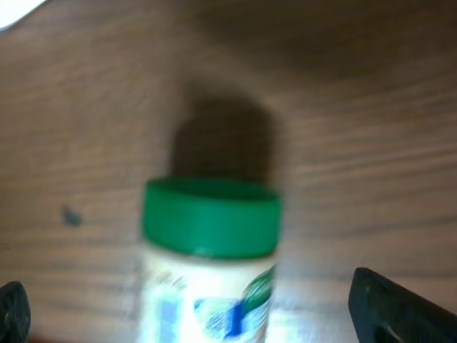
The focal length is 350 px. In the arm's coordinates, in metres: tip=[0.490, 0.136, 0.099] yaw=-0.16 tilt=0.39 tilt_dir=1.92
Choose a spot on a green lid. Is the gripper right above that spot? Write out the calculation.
Green lid: pixel (210, 217)
Where the gripper would land: (201, 260)
Offset right in the image: about 0.003 m
Offset up in the image: about 0.017 m
Image right, in the arm's axes = (cos(yaw), sin(yaw)) = (cos(-0.16), sin(-0.16)) = (0.987, -0.159)
Image up, in the arm's axes = (-sin(yaw), cos(yaw)) = (0.159, 0.987)
Move = offset right * image right + offset up * image up = 0.003 * (0.987, -0.159) + 0.017 * (0.159, 0.987) = (0.006, 0.016) m
New position = tip + move = (0.490, 0.136) + (0.006, 0.016) = (0.496, 0.152) m
Length of the move = sqrt(0.006^2 + 0.016^2) = 0.017 m
Lined up (within 0.02 m)? 0.017 < 0.02, so yes
